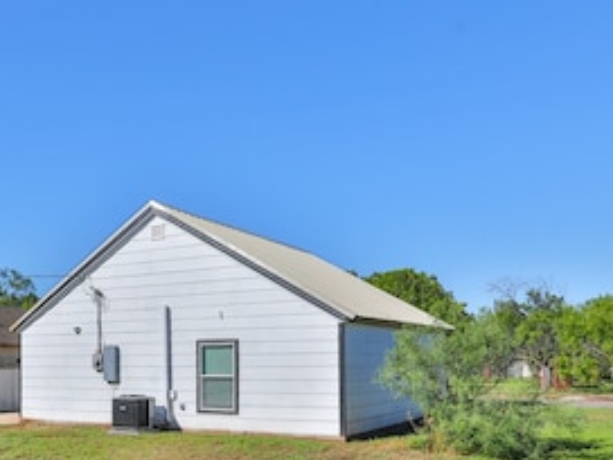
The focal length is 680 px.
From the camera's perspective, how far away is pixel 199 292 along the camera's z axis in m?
13.0

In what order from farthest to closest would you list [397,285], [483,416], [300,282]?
[397,285]
[300,282]
[483,416]

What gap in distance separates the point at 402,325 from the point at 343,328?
2.78m

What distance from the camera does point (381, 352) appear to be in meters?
14.0

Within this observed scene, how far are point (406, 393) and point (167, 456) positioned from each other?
3906mm

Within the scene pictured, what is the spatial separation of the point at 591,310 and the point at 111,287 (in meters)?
24.5

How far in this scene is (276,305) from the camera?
492 inches

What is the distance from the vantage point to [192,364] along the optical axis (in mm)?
12941

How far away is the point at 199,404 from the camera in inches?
503

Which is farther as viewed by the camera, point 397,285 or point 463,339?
point 397,285

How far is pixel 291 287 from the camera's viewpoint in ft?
40.5

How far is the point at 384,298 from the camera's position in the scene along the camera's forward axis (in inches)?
700

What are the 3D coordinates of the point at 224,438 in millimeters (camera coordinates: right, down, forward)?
(-1446, 3696, 11508)

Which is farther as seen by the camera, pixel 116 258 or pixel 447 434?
pixel 116 258

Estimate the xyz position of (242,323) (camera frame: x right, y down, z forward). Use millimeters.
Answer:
(-1236, 1793, 12658)

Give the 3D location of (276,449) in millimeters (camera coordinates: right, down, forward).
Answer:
(-481, 3492, 10408)

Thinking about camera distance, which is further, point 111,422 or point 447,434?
point 111,422

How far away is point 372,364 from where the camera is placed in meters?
13.4

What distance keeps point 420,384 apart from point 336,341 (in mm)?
1874

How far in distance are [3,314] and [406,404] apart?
73.3ft

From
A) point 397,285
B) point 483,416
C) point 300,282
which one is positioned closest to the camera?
point 483,416

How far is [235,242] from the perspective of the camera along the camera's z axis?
45.8 feet

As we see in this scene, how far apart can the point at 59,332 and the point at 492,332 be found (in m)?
8.90
